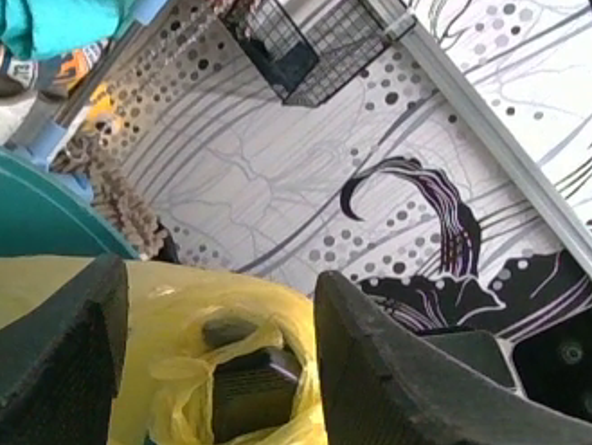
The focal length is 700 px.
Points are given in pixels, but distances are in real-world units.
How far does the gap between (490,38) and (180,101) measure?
420mm

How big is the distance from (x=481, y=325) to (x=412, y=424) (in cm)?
83.8

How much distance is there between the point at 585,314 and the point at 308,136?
2.308 feet

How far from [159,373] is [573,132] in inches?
29.93

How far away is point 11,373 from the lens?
0.275 feet

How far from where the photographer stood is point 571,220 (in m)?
0.828

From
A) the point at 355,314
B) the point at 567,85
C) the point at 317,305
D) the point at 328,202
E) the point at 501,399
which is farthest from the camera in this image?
the point at 328,202

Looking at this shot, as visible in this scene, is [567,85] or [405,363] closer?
[405,363]

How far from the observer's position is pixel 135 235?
2.807 ft

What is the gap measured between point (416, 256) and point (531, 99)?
230 mm

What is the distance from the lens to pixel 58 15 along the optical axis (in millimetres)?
561

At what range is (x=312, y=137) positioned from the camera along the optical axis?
0.928m

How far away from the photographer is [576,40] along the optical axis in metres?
0.808

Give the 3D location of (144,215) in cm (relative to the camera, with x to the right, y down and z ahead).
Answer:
(-19.3, -0.9, 87.9)

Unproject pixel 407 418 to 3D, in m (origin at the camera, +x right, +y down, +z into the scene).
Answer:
(0.012, 0.021, 0.077)

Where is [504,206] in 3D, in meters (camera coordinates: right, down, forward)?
(0.244, -0.020, 0.855)

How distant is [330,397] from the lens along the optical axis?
0.416ft

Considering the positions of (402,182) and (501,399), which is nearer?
(501,399)

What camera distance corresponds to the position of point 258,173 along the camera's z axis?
3.146ft

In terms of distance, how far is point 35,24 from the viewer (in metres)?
0.534

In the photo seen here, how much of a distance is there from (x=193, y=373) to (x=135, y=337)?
1.9 cm

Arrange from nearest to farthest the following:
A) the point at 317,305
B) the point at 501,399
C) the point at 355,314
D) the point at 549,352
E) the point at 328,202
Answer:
the point at 501,399, the point at 355,314, the point at 317,305, the point at 549,352, the point at 328,202

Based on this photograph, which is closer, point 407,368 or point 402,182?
point 407,368
